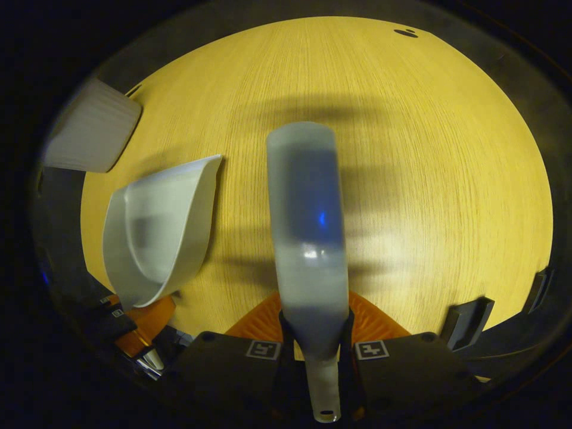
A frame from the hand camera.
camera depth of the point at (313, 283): 85 millimetres.
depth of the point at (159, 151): 213 millimetres.
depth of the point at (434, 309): 118 millimetres.
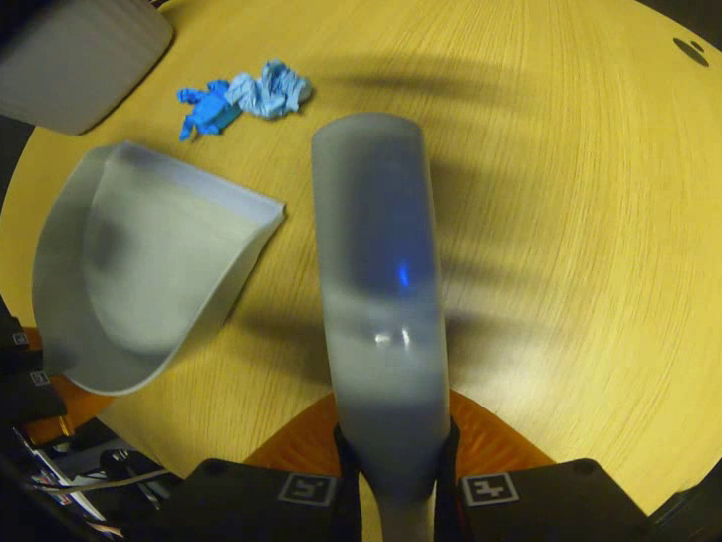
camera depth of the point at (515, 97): 158 millimetres.
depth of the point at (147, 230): 188 millimetres.
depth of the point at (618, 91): 144 millimetres.
